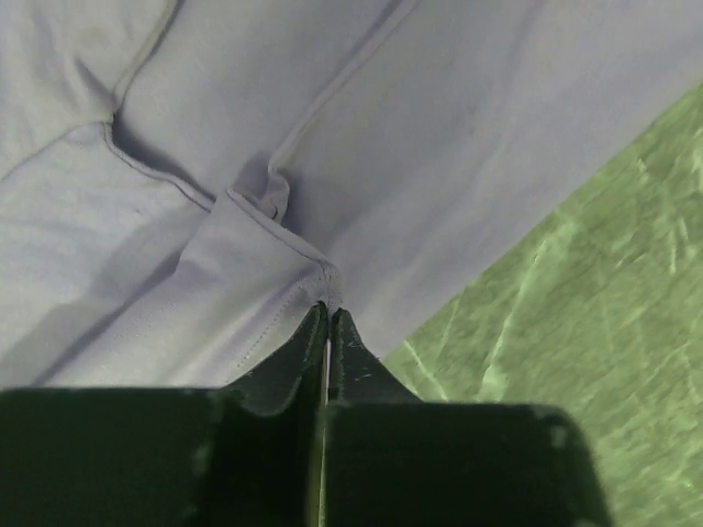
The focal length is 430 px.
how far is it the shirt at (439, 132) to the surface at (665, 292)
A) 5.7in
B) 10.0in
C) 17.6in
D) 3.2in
A
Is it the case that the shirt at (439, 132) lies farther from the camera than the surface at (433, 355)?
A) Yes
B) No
B
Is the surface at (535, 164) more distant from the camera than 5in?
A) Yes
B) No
A
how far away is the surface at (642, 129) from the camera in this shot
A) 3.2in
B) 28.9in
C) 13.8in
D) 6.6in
D
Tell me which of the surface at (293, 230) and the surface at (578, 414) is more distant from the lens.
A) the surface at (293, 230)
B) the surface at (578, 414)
B
